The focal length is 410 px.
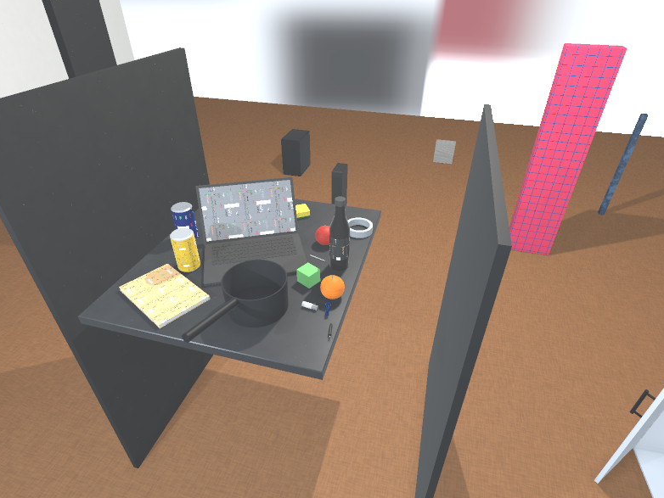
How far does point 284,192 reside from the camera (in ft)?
4.482

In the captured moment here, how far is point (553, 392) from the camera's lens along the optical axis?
5.992 feet

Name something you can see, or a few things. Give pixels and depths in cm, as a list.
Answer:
- pot [250,287]: 117.2 cm
- book [164,294]: 113.3 cm
- can [185,249]: 118.7 cm

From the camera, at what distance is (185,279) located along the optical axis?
46.79 inches

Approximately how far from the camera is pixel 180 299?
111.9 centimetres

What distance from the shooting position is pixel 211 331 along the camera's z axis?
3.404ft

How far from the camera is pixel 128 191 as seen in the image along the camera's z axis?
1.267 m

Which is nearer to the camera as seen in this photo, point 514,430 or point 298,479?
point 298,479

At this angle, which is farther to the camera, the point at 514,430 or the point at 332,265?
the point at 514,430

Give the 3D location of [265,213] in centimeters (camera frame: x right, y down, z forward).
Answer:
(-22.4, -11.9, 136.3)

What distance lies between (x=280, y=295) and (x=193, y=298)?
266 millimetres

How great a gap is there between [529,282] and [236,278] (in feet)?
6.485

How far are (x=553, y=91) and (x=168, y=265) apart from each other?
2104 millimetres

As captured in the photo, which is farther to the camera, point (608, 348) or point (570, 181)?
point (570, 181)

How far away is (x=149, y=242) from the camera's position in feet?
4.600

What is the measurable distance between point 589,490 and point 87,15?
302.3 cm

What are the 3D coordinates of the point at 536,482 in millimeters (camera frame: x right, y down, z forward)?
(756, 866, 1507)

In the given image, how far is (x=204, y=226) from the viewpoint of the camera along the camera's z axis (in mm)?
1329
